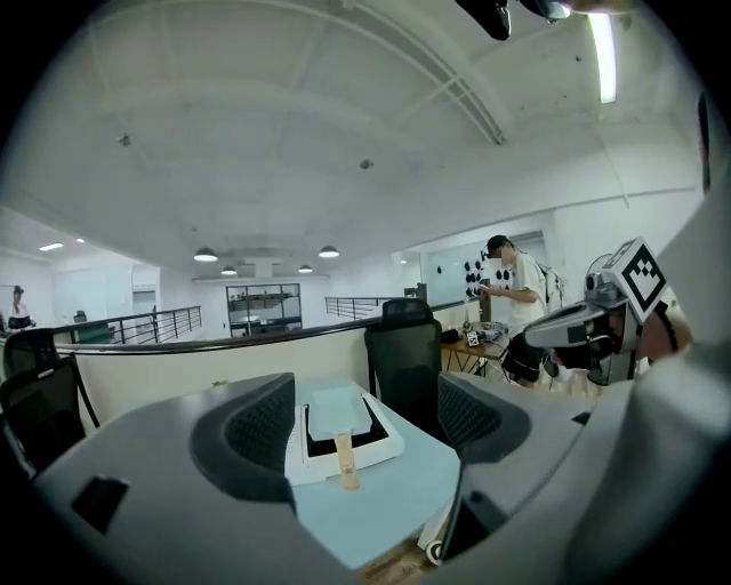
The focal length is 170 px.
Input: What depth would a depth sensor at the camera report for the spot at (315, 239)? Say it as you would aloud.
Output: five hundred seventy-eight centimetres
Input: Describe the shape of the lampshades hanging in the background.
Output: The hanging lampshades are rounded domes.
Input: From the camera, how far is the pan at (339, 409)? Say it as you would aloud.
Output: forty-seven centimetres
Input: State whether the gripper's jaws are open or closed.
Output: The gripper's jaws are open, with a wide gap between them.
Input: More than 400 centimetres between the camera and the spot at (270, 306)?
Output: yes
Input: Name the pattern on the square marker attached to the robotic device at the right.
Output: black-and-white blocky squares
